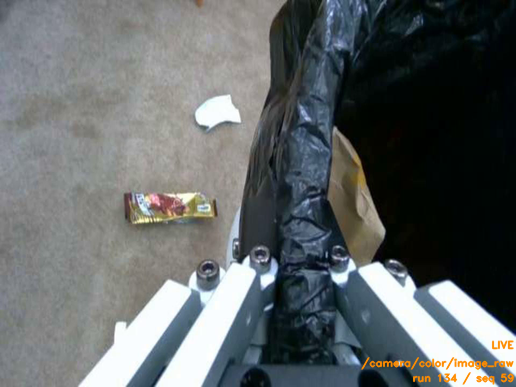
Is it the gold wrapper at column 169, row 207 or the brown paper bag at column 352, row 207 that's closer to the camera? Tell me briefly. The brown paper bag is nearer.
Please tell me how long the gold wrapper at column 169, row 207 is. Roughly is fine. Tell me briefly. Roughly 8 inches.
